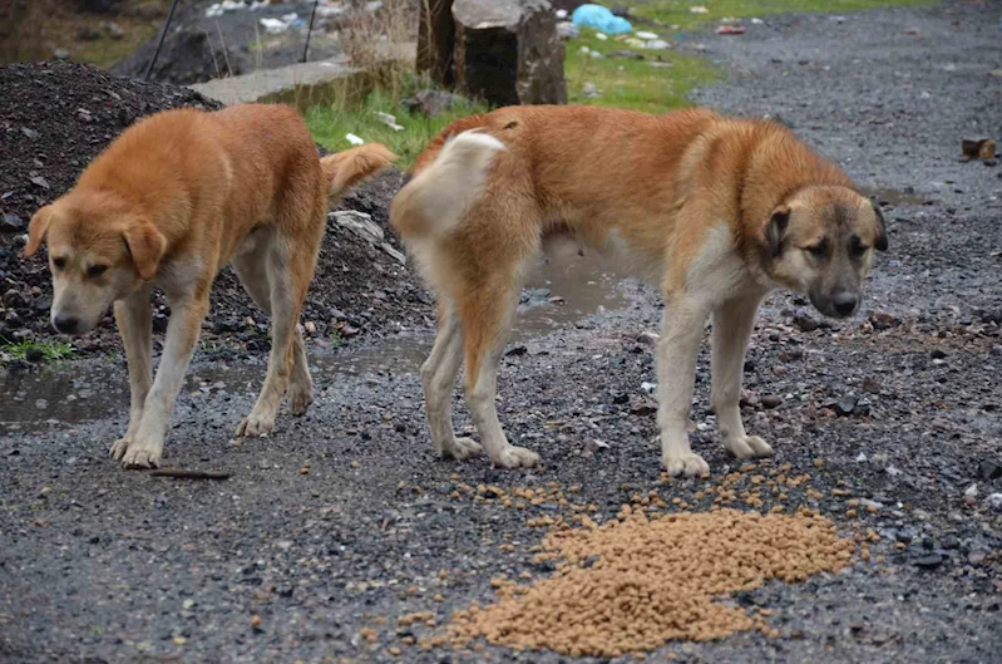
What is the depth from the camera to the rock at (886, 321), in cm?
867.2
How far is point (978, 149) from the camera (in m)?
14.305
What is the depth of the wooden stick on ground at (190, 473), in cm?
588.7
